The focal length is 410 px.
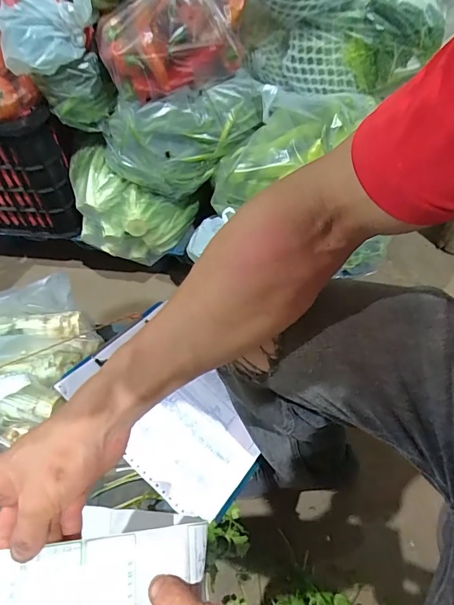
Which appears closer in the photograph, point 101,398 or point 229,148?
point 101,398

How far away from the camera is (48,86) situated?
0.69 m

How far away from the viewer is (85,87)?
69.0 cm

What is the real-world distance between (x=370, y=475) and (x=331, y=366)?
1.557ft

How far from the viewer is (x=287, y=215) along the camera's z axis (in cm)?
31.0

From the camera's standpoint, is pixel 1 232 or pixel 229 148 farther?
pixel 1 232

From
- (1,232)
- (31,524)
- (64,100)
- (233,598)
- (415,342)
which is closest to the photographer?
(31,524)

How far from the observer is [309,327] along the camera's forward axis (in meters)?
0.35

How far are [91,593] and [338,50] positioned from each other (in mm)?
781

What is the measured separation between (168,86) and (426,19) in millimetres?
414

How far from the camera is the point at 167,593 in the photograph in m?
0.32

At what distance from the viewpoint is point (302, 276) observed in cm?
31.7

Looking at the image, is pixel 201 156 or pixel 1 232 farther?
pixel 1 232

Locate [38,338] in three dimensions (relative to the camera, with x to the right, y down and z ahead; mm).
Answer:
(-316, 60, 697)

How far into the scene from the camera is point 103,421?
31.0 cm

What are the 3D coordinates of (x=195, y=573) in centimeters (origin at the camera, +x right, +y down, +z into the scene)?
(-2.7, 23.4, 35.3)

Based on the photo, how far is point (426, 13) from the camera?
0.63m

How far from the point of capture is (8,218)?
0.90 m

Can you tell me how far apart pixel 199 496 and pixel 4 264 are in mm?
797

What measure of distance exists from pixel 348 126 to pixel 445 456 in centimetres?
48.8

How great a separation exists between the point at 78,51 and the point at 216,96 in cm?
23.0

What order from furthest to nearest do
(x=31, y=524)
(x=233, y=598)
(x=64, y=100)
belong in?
(x=64, y=100)
(x=233, y=598)
(x=31, y=524)

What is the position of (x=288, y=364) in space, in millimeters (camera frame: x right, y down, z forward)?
(54, 54, 352)
